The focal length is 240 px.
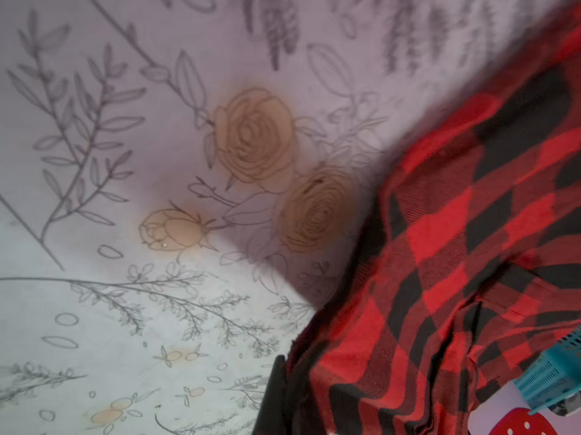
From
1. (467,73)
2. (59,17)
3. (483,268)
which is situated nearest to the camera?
(59,17)

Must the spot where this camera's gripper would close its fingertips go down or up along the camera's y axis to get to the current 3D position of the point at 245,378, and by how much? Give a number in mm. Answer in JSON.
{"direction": "down", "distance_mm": 42}

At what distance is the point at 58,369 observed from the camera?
0.301 feet

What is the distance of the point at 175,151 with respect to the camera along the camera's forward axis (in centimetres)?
7.1

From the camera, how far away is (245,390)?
15.9 centimetres

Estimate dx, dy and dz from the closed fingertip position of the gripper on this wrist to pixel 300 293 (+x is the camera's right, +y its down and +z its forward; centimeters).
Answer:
(0.6, -1.6, 3.7)

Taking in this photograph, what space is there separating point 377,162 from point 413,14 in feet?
0.149

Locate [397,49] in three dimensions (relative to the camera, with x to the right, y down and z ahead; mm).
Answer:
(35, -52, 82)

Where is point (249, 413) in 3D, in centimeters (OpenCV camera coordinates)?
(-3.1, 14.0, 18.0)

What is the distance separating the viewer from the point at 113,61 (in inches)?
2.22

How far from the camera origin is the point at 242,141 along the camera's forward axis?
0.077 metres

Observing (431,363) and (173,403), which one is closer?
(173,403)

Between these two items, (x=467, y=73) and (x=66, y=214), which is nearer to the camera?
(x=66, y=214)

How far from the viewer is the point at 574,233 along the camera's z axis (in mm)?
184

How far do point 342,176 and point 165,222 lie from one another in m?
0.067

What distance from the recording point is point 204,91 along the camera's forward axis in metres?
0.066

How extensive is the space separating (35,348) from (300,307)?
0.357 ft

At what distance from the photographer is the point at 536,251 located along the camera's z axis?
18.9cm

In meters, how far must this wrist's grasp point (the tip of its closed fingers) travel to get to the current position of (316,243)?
0.050

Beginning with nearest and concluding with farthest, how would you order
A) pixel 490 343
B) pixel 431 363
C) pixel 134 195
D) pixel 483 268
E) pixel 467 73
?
pixel 134 195, pixel 467 73, pixel 483 268, pixel 431 363, pixel 490 343

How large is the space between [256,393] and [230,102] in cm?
17.6

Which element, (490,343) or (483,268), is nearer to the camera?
(483,268)

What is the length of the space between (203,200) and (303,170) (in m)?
0.037

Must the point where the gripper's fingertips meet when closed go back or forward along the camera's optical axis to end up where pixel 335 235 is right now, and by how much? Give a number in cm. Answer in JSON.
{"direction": "forward", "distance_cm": 2.5}

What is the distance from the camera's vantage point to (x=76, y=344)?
0.293 feet

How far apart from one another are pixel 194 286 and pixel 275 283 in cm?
3.7

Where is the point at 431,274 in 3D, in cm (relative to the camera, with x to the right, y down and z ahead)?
(8.2, 3.2, 14.0)
